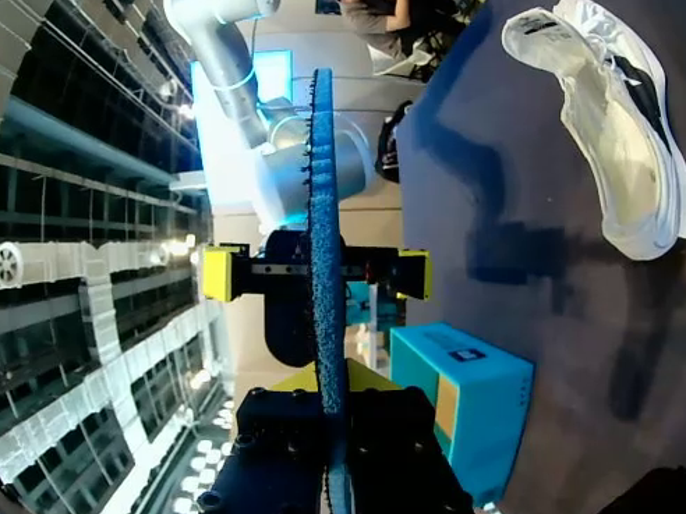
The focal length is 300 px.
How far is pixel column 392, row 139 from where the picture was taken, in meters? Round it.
1.61 m
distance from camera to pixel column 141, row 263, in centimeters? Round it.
475 cm
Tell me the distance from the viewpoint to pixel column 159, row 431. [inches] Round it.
170 in
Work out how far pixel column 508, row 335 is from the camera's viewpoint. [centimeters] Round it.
44 cm
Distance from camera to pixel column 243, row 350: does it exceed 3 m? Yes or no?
No
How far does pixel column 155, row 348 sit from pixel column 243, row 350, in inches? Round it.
141 in
